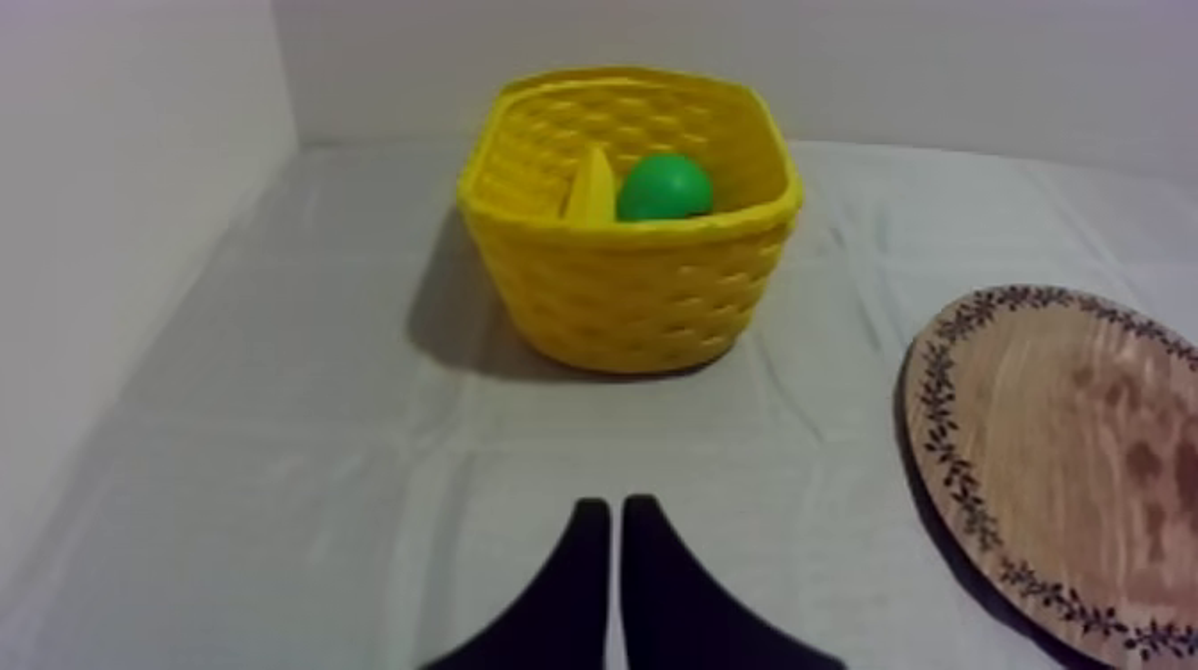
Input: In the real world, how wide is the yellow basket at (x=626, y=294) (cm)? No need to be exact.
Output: That'd be about 17 centimetres.
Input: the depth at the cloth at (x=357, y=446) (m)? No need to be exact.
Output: I'd say 0.37 metres.
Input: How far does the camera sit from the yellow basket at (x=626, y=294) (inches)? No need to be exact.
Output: The depth is 14 inches.
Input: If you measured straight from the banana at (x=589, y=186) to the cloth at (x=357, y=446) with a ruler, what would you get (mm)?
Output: Just about 247 millimetres.
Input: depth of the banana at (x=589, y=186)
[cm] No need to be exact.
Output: 49 centimetres, roughly.
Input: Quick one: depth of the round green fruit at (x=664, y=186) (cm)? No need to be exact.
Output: Roughly 46 centimetres from the viewpoint.
